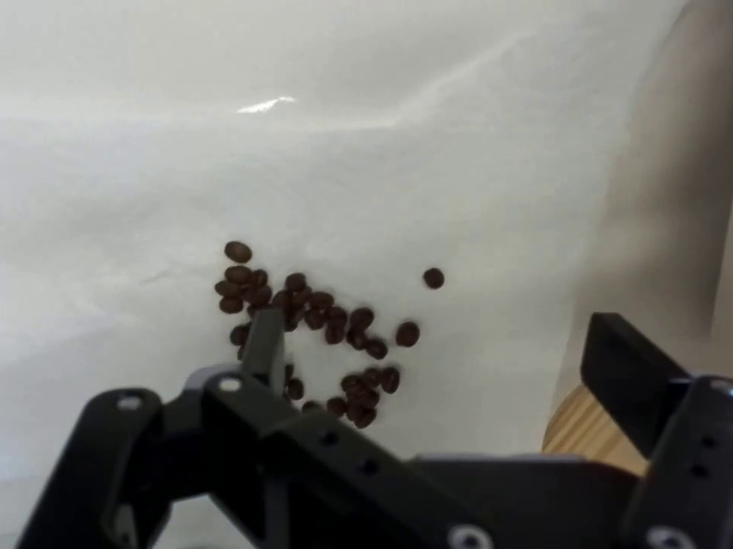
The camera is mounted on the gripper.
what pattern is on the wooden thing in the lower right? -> striped wood grain
By what amount is point x=99, y=268 deeper than point x=521, y=483? -> 4.9 inches.
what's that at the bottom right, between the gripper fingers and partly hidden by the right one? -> It's part of a light wooden object with a curved edge.
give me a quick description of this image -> A black gripper is positioned over small dark brown beans, likely coffee beans, scattered on a pale translucent sheet.
